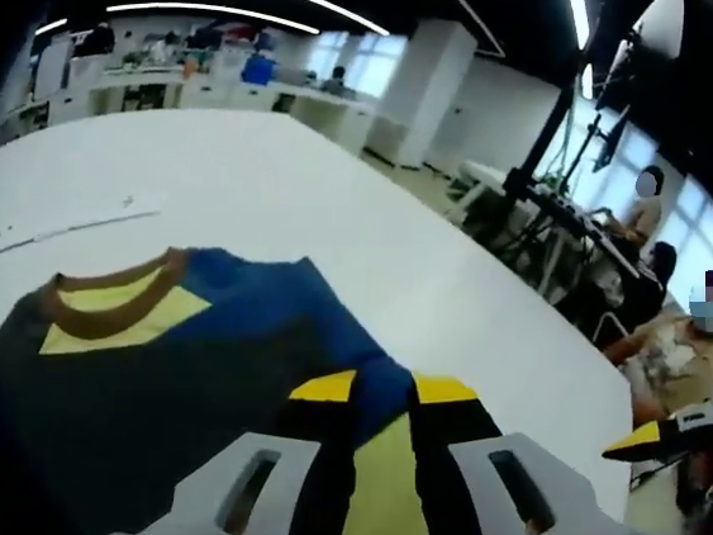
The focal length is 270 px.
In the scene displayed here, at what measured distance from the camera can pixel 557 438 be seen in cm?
15.2

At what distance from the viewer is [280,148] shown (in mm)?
483

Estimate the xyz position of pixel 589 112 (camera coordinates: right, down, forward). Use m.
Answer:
(3.361, -2.304, 2.299)

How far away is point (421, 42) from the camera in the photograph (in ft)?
9.469

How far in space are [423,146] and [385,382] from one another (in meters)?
4.271

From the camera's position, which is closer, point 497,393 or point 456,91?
point 497,393

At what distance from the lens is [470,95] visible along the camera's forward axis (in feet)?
11.616

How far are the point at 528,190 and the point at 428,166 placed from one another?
4309 mm

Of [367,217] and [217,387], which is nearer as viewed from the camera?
[217,387]

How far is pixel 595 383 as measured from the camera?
222 millimetres

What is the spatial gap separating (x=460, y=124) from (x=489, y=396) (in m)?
4.670

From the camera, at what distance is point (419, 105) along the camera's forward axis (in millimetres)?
3235

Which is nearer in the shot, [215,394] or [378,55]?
[215,394]

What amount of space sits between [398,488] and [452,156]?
4664mm

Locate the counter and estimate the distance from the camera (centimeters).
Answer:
(283, 203), 31.6 centimeters

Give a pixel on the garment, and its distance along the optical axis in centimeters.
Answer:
(169, 380), 11.3 centimeters

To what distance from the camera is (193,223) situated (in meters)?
0.230

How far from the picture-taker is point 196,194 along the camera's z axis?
269 mm

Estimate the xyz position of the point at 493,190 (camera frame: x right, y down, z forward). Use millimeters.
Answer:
(953, -541, 1661)
